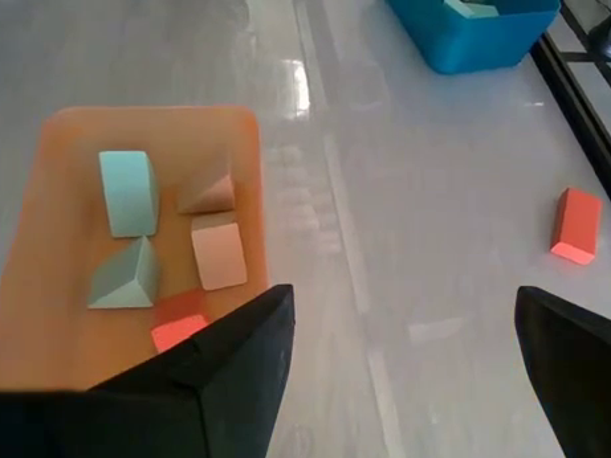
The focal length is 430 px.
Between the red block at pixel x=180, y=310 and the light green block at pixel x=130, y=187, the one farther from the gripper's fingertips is the light green block.
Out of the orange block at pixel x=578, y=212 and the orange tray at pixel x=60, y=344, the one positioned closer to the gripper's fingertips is the orange tray.
